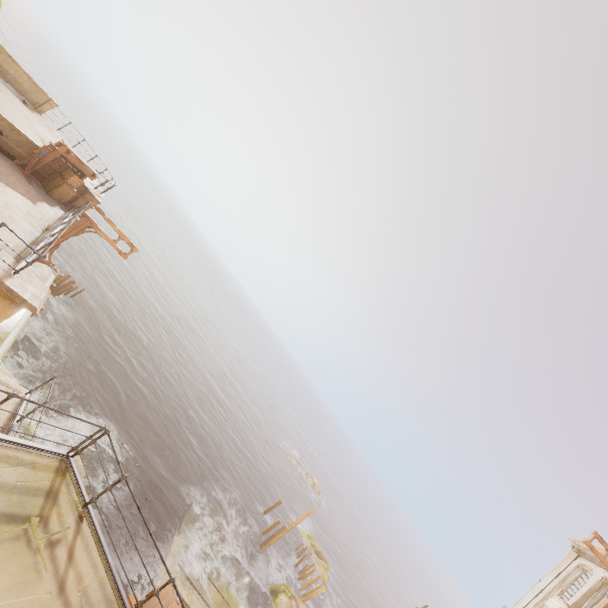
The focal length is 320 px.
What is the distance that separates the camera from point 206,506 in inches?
993

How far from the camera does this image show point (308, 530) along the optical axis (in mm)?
45530

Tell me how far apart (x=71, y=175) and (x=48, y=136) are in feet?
12.6

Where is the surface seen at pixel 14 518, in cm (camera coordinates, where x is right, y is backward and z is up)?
(-489, -547, -365)

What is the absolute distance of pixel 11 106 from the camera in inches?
580

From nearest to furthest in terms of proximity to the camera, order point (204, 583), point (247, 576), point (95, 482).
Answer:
point (95, 482), point (204, 583), point (247, 576)

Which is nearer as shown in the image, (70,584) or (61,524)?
(70,584)

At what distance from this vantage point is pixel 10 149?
13.9m

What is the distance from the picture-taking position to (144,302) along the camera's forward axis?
47.3 metres

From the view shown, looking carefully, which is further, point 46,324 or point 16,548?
point 46,324

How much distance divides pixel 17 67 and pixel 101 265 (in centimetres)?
2824

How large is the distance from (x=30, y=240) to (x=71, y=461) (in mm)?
7948

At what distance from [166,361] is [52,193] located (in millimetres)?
27627

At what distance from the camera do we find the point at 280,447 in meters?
64.0

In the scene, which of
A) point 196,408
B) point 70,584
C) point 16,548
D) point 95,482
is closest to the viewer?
point 16,548

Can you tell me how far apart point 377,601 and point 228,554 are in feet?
159

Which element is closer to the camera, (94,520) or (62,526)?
(62,526)

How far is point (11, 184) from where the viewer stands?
12.6m

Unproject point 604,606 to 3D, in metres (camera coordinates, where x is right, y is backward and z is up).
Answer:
(17.34, -17.80, -17.46)

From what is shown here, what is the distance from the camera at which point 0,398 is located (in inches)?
360

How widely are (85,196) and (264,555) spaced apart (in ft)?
107

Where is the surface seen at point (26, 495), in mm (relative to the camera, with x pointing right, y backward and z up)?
(-5052, -5899, -3513)

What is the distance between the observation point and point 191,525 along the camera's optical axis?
21566 millimetres
